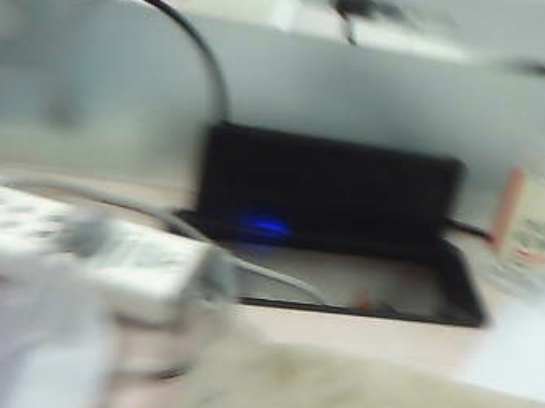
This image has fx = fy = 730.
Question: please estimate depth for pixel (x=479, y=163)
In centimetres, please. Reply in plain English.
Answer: The z-distance from the camera to pixel (x=479, y=163) is 65.8 centimetres.

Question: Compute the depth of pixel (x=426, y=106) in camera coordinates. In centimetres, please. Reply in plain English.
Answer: From the lens, pixel (x=426, y=106) is about 62.7 centimetres away.

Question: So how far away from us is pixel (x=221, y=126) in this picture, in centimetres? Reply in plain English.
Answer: From the viewpoint of this photo, pixel (x=221, y=126) is 60.1 centimetres away.

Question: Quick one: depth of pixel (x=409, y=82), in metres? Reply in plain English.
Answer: Looking through the camera, pixel (x=409, y=82) is about 0.615 metres away.

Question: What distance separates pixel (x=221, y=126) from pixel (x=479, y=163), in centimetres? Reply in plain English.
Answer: Measured in 3D, the distance from pixel (x=221, y=126) to pixel (x=479, y=163) is 24.1 centimetres.

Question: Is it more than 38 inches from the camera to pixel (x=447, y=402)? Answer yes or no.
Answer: No

